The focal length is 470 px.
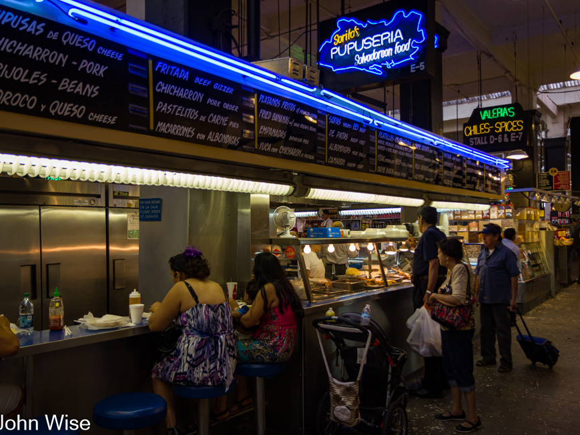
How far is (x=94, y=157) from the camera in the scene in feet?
10.5

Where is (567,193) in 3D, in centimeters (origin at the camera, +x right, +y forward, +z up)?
(1170, 1963, 103)

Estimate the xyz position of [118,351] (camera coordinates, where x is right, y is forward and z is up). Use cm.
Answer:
(-132, 360, -103)

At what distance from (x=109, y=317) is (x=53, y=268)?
3102mm

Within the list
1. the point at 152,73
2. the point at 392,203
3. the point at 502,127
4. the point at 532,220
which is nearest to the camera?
the point at 152,73

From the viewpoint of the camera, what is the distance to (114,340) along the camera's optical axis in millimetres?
3593

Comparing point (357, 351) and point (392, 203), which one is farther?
point (392, 203)

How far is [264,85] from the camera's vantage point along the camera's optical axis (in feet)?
14.0

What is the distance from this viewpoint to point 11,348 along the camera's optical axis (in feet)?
8.75

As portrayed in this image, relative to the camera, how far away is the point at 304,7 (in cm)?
912

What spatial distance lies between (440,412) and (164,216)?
3.43m

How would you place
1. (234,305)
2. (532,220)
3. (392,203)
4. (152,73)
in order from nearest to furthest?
(152,73)
(234,305)
(392,203)
(532,220)

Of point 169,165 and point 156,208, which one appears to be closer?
point 169,165

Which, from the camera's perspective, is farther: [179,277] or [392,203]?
[392,203]

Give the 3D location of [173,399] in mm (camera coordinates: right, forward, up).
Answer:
(-928, 3709, -1451)

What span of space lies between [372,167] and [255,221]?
5.88 feet

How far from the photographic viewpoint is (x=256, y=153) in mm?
4216

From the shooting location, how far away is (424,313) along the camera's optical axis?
16.8 ft

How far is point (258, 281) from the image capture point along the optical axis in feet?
13.0

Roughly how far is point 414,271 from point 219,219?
7.66 ft

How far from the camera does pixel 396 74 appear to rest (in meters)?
4.66

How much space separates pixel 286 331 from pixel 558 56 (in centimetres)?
1226

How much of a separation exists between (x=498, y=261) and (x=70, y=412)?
17.3 ft
